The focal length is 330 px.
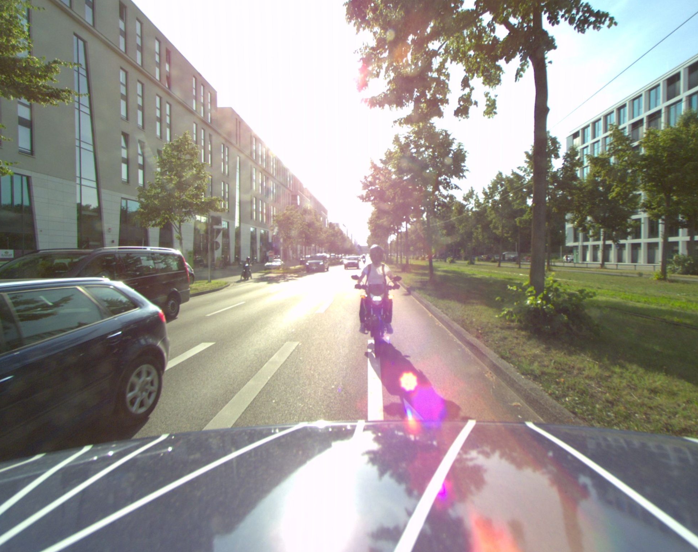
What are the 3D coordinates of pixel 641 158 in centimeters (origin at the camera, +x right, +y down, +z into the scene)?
(1425, -569, 1502)

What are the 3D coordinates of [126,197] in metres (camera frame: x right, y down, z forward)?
(-19.98, -7.15, 30.00)

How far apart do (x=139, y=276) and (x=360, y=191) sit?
63.9ft

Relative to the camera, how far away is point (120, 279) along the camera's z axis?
23.7 ft

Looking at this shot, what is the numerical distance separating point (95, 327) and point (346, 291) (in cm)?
1259

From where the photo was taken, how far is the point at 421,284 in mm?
14663

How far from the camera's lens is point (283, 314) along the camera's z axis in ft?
32.3

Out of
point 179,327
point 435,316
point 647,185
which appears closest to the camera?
point 435,316

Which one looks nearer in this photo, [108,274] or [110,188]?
[108,274]

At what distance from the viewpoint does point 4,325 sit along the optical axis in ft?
7.61

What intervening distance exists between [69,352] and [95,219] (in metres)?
31.9

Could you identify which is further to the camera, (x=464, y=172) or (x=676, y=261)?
(x=676, y=261)

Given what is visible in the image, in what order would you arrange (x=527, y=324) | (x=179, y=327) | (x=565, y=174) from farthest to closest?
(x=565, y=174) > (x=179, y=327) > (x=527, y=324)

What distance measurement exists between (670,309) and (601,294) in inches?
110

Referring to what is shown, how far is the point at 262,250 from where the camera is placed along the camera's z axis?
2657 inches

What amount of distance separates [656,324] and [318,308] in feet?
27.7

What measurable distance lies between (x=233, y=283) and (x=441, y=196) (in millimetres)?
14661

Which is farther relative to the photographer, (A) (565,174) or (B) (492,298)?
(A) (565,174)

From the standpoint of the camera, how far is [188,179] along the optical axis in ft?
54.4

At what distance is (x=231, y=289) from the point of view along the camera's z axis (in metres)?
18.1

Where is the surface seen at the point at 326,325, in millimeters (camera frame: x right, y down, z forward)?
(-503, 1179, 7977)

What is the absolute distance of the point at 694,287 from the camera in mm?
12809

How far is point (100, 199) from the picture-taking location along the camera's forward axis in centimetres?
2734
